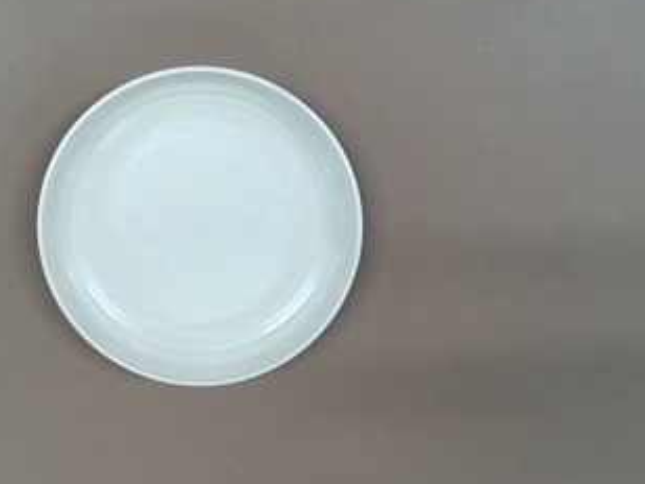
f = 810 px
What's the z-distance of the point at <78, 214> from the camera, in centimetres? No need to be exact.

49 cm

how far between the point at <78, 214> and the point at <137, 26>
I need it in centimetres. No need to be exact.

12 cm

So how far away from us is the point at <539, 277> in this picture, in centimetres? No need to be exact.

55 cm

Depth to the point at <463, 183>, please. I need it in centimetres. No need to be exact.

53 cm

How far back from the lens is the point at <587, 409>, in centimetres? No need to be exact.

57 cm

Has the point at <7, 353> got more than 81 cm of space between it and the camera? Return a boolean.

False

